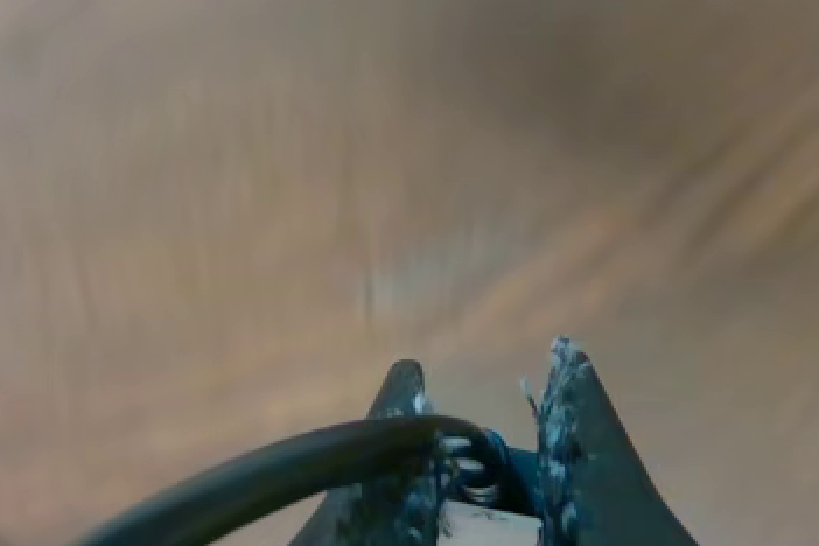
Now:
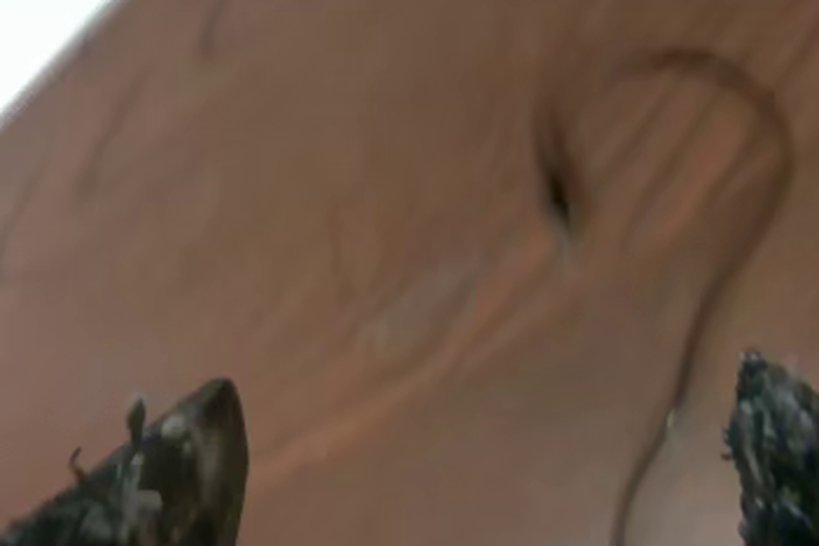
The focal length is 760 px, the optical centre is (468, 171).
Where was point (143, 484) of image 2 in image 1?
on the gripper
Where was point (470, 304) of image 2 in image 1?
[504, 282]
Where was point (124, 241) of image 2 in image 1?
[56, 132]
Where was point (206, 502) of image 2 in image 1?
on the gripper
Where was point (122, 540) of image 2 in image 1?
on the gripper
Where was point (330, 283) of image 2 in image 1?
[331, 229]
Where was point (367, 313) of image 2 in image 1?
[373, 271]
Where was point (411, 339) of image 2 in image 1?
[425, 309]
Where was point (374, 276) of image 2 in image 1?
[390, 231]
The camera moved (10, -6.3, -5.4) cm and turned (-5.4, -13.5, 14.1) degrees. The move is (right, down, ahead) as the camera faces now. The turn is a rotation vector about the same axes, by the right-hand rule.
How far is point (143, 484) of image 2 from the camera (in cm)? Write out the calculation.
In image 1: it moves with the camera, so can't triangulate
Depth: about 6.9 cm
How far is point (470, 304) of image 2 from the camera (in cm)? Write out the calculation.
In image 1: (504, 282)
Lens distortion: small
Corrected for the turn = (504, 282) rotated by (5.4, 13.5, -14.1) degrees = (705, 178)
Disparity in x = 705 - 470 = 235 px
Pixels from centre = 705 - 468 = 237 px
Depth = (focal length * move right - pixels from centre * move ahead) / disparity = (760 * 10 - 237 * (-5.4)) / 235 = (7600 - (-1279.8)) / 235 = 8879.8 / 235 = 37.8 cm
